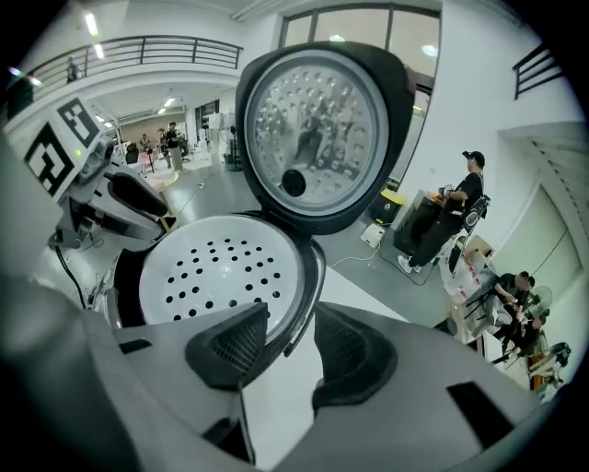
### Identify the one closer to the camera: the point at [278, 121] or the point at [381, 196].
Depth-wise, of the point at [278, 121] and the point at [381, 196], the nearer is the point at [278, 121].

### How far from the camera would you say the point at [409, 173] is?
From where the picture was taken, the point at [409, 173] is about 181.3 centimeters away.

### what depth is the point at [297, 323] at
The point at [297, 323] lies at roughly 14.5 centimeters from the camera.

